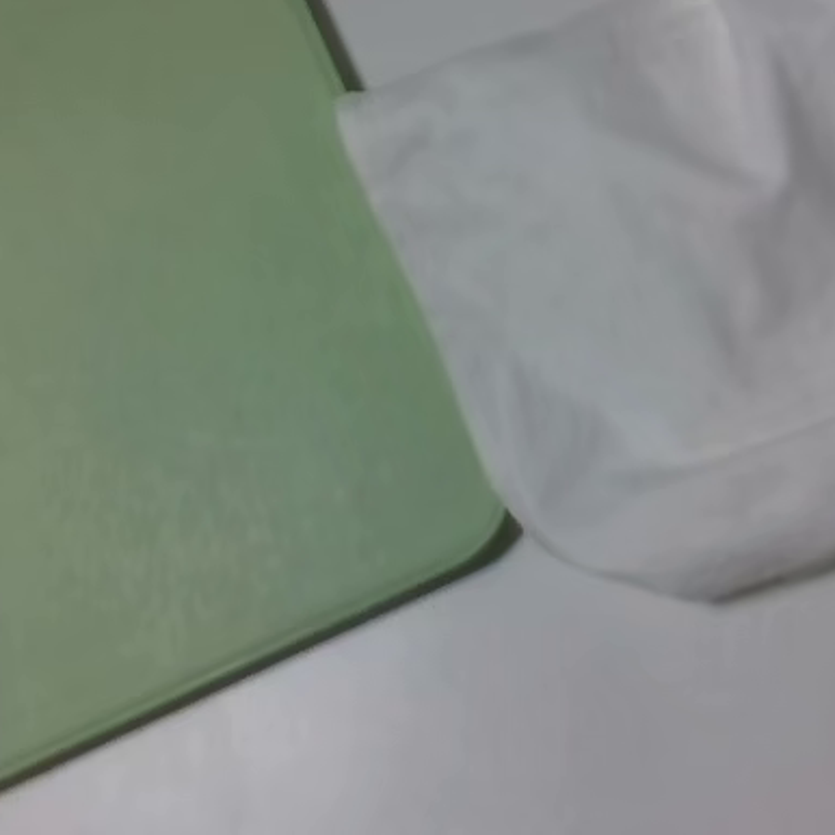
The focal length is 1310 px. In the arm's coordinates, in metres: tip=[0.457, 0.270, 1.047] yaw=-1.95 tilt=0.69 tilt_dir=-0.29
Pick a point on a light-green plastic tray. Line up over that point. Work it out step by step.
Light-green plastic tray: at (98, 358)
Spot straight below the gripper: (545, 685)
Error right in the image ≈ -0.161 m
Error up in the image ≈ 0.117 m
Image right, in the arm's axes = (cos(yaw), sin(yaw)) = (cos(-1.95), sin(-1.95)) = (-0.370, -0.929)
Image up, in the arm's axes = (-sin(yaw), cos(yaw)) = (0.929, -0.370)
Move = error right × image right + error up × image up = -0.161 × (-0.370, -0.929) + 0.117 × (0.929, -0.370) = (0.168, 0.106) m
Target = tip + move = (0.457, 0.270) + (0.168, 0.106) = (0.625, 0.376) m
Distance to move = √(0.168² + 0.106²) = 0.199 m
Lined up before moving (within 0.02 m)? 0.199 ≥ 0.02, so no
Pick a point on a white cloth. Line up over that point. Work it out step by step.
White cloth: at (766, 241)
Spot straight below the gripper: (545, 685)
Error right in the image ≈ 0.080 m
Error up in the image ≈ 0.147 m
Image right, in the arm's axes = (cos(yaw), sin(yaw)) = (cos(-1.95), sin(-1.95)) = (-0.370, -0.929)
Image up, in the arm's axes = (-sin(yaw), cos(yaw)) = (0.929, -0.370)
Move = error right × image right + error up × image up = 0.080 × (-0.370, -0.929) + 0.147 × (0.929, -0.370) = (0.107, -0.129) m
Target = tip + move = (0.457, 0.270) + (0.107, -0.129) = (0.564, 0.141) m
Distance to move = √(0.107² + (-0.129)²) = 0.168 m
Lined up before moving (within 0.02 m)? 0.168 ≥ 0.02, so no
